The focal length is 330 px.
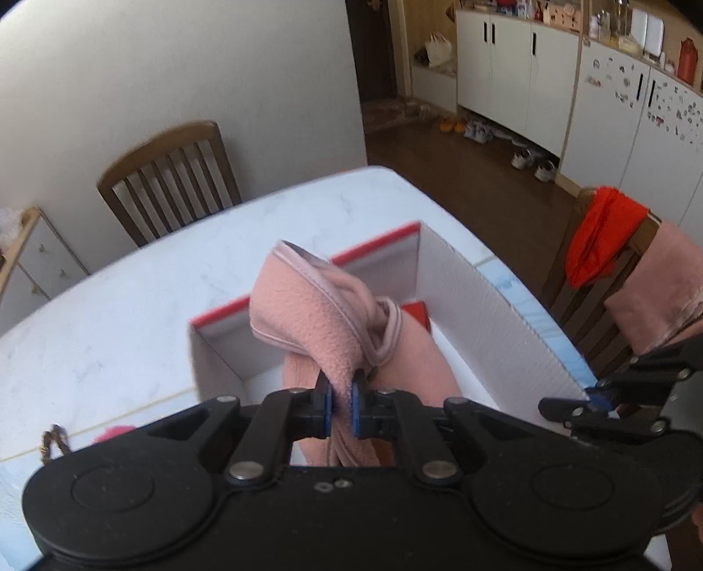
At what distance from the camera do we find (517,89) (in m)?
1.486

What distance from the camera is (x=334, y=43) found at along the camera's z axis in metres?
0.875

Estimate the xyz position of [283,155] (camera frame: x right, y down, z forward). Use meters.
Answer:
(-0.238, -0.547, 1.138)

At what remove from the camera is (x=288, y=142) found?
110.7 cm

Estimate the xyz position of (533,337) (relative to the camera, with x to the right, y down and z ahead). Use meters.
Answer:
(0.123, 0.024, 0.190)

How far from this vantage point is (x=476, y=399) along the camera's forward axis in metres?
0.269

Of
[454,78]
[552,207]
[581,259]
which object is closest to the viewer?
[581,259]

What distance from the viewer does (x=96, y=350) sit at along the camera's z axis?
0.359 metres

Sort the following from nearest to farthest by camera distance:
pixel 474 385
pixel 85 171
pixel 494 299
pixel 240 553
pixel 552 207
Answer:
pixel 240 553 < pixel 494 299 < pixel 474 385 < pixel 85 171 < pixel 552 207

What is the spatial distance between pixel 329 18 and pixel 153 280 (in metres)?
1.016

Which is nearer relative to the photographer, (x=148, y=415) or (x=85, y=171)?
(x=148, y=415)

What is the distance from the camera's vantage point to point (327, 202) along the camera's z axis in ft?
1.557

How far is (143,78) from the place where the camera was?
27.06 inches

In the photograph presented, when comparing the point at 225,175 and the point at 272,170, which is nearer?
the point at 225,175

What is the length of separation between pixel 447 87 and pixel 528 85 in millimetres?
817

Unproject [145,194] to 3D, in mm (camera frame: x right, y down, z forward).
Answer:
(-685, -360, 926)

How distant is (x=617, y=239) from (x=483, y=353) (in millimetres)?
392

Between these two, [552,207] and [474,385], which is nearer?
[474,385]

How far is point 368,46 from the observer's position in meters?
2.133

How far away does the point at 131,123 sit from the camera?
0.772 meters

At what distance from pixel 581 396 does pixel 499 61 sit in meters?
2.176

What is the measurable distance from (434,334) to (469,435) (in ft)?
0.810

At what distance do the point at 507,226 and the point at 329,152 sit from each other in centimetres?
90.7
